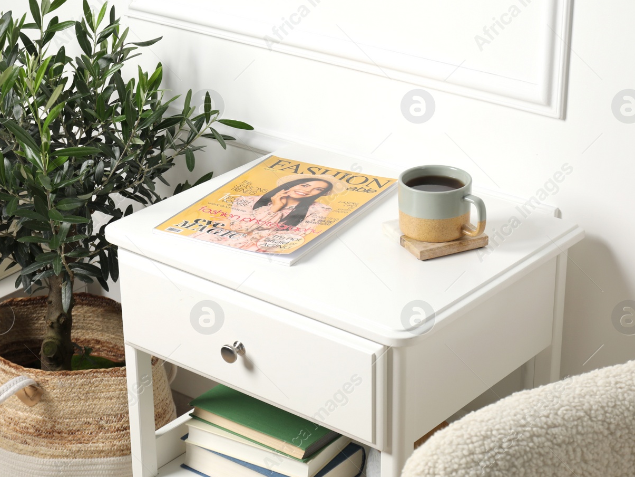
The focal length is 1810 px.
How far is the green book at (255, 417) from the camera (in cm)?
232.7
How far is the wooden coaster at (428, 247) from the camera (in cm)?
219.1
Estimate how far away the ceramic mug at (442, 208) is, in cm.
218.4
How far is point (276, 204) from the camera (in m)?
2.317
